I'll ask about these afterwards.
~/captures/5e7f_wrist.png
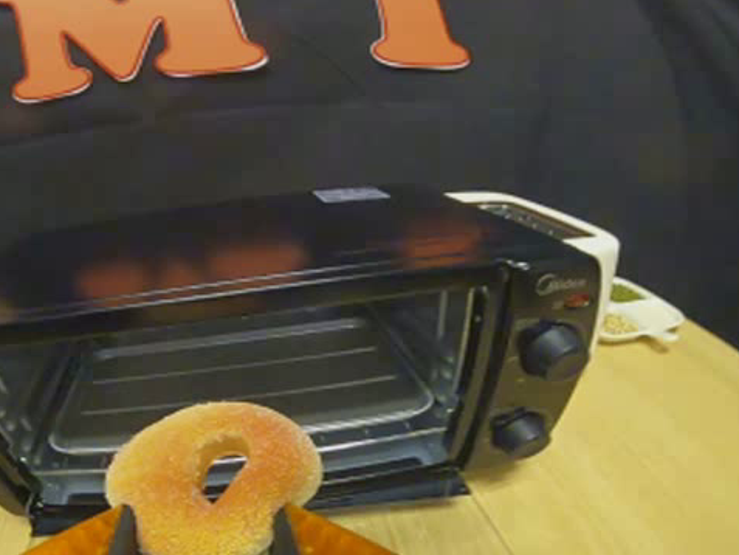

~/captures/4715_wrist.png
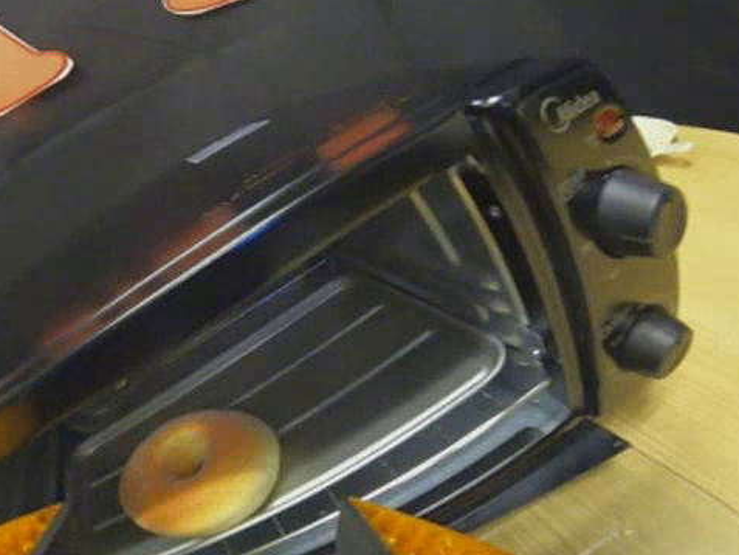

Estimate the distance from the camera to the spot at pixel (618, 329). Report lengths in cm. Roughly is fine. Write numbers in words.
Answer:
seventeen centimetres
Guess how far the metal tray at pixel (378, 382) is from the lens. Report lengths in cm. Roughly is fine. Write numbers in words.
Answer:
twenty-two centimetres
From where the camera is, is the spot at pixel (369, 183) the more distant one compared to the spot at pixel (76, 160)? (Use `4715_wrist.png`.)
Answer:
no
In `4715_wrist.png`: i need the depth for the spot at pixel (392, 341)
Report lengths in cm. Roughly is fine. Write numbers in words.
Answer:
twenty-four centimetres
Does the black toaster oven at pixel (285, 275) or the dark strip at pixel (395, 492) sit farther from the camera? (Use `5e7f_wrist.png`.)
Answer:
the dark strip
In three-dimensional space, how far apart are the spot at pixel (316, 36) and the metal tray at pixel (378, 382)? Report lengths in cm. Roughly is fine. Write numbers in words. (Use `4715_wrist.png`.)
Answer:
sixty-four centimetres
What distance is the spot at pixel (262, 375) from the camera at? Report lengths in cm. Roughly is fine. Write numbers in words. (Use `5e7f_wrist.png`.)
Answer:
thirty-four centimetres
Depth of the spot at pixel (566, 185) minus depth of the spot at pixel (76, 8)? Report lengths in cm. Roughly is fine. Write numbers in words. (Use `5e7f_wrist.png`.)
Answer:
thirty-three centimetres
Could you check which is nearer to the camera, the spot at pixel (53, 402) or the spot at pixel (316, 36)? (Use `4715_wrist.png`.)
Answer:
the spot at pixel (53, 402)
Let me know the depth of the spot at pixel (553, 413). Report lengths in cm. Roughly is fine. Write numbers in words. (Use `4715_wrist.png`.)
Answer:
twenty centimetres
